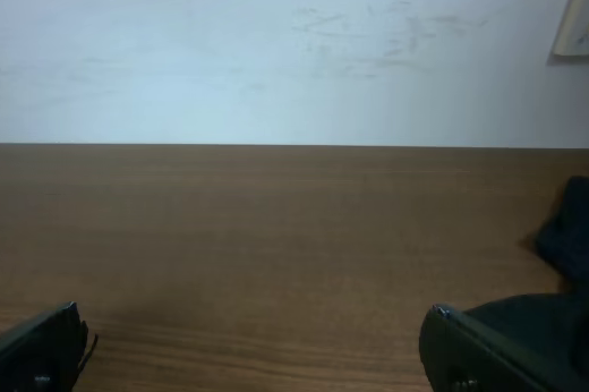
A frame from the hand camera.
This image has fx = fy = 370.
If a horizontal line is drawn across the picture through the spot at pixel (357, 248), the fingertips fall below it.
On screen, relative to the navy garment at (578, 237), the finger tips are lower.
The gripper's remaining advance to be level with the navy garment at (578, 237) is 22.8 cm.
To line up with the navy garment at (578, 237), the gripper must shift right.
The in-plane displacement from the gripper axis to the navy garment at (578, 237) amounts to 31.1 cm to the right and 11.7 cm down.
